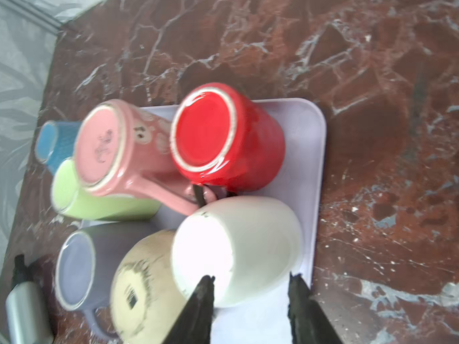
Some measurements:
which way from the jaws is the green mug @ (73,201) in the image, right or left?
left
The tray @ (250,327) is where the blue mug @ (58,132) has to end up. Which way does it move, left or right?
right
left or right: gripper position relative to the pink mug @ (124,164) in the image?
right
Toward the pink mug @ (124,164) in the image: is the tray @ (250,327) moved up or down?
up
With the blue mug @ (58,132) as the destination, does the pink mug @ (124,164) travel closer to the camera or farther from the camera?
farther
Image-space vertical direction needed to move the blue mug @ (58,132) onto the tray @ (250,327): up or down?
down
